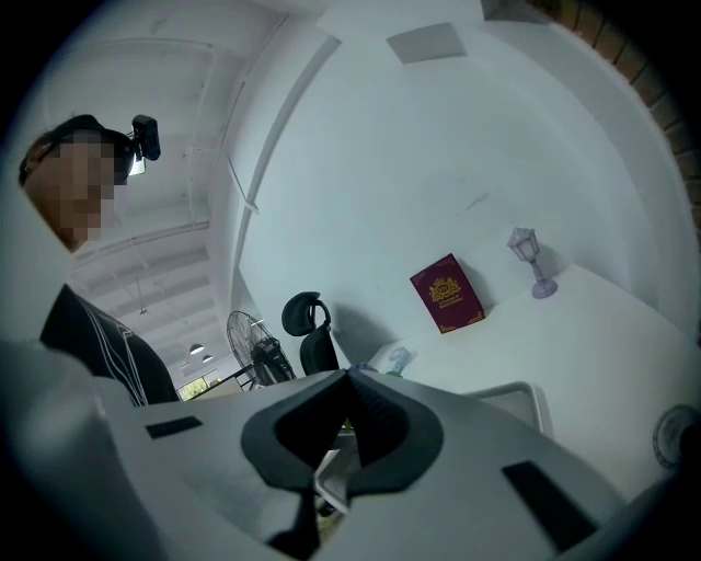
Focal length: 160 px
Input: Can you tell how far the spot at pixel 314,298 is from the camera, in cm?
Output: 68.9 centimetres
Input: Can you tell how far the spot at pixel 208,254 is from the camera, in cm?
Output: 272.9 centimetres
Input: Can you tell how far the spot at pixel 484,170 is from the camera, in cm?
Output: 33.0 centimetres
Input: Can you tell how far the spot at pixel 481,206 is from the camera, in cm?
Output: 37.2 centimetres
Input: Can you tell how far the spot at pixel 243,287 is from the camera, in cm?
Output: 220.4 centimetres
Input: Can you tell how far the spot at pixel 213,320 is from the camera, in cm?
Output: 410.0 centimetres
